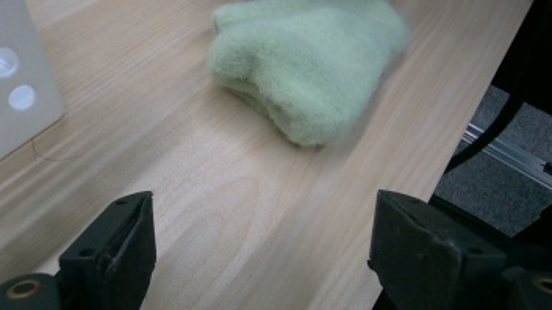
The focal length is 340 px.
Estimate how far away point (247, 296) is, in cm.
11.5
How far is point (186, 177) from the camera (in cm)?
13.4
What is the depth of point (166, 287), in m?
0.113
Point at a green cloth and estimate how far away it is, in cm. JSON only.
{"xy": [302, 52], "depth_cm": 13.5}
